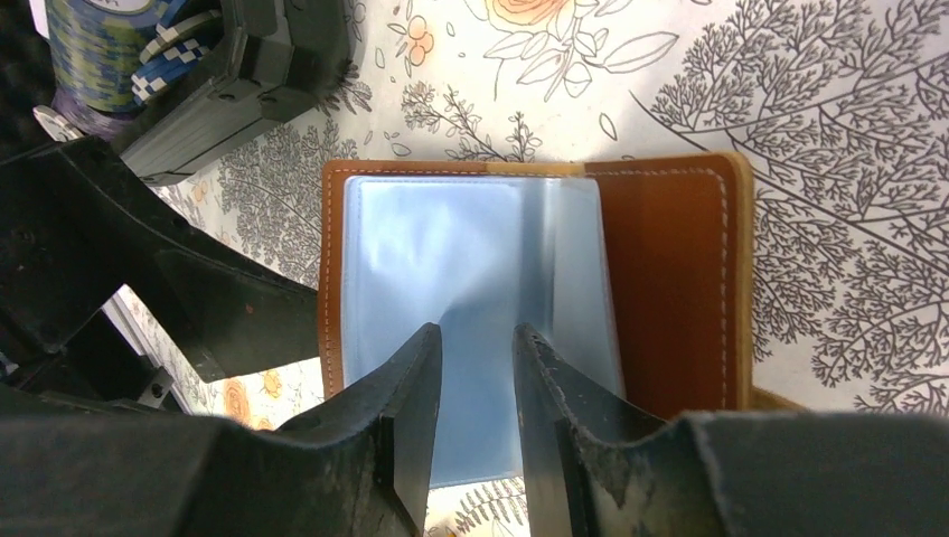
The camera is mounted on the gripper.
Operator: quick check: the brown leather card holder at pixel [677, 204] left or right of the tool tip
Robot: Should be right.
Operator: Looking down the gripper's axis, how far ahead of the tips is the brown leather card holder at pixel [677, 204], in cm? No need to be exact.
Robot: 1 centimetre forward.
